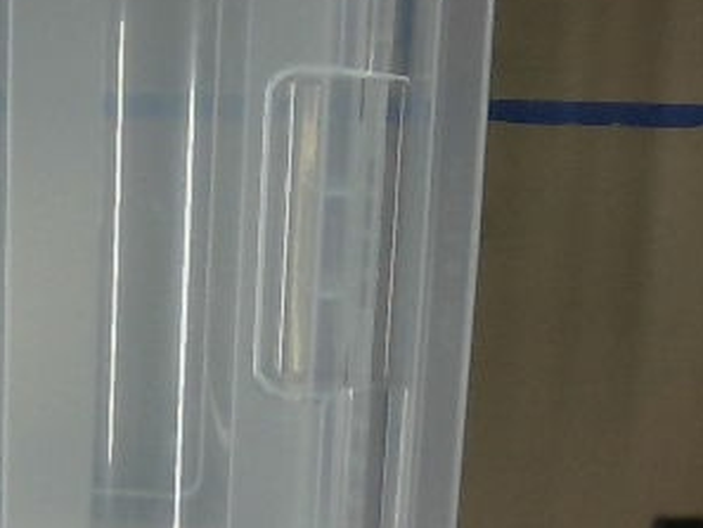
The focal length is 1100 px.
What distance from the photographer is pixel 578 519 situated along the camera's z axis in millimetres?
510

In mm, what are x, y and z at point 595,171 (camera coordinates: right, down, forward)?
(101, -39, 472)

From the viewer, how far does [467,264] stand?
331mm

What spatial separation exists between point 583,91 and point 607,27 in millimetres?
28

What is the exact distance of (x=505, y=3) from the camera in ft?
1.486

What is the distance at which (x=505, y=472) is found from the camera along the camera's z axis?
1.646 ft

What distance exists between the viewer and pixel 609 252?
48.1cm

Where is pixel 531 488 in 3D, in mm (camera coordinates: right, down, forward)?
(77, 97, 505)

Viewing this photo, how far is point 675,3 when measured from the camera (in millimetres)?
458

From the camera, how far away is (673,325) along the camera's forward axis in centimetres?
49.1

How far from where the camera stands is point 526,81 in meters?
0.460

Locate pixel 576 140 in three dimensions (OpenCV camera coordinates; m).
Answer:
(0.093, -0.052, 0.469)

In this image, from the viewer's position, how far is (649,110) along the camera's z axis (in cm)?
46.8
